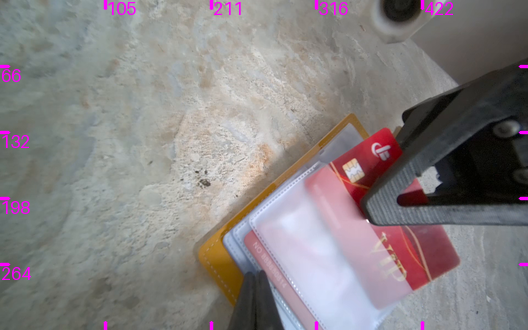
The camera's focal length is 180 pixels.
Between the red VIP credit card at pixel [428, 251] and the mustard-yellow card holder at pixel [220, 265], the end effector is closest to the mustard-yellow card holder.
